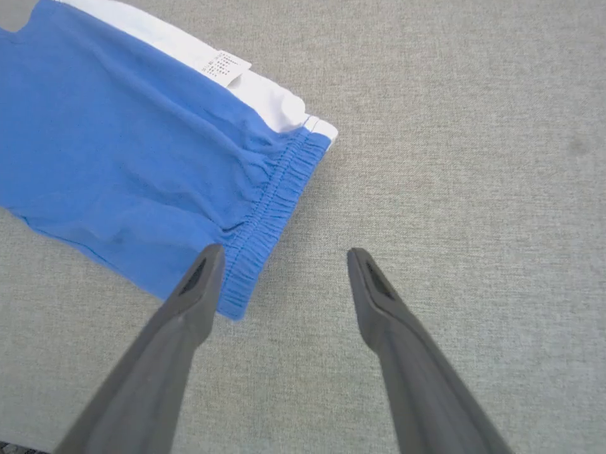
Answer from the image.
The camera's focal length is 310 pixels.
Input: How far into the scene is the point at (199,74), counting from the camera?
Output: 17.6 cm from the camera.
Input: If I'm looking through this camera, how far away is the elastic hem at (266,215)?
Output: Estimated at 14.9 cm.
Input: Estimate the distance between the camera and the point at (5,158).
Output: The depth is 19.4 cm.
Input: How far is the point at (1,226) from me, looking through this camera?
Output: It's about 20.1 cm away.
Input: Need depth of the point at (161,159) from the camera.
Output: The depth is 17.4 cm.
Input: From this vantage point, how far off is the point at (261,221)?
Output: 14.9 cm.
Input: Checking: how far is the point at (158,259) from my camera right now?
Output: 15.9 cm.
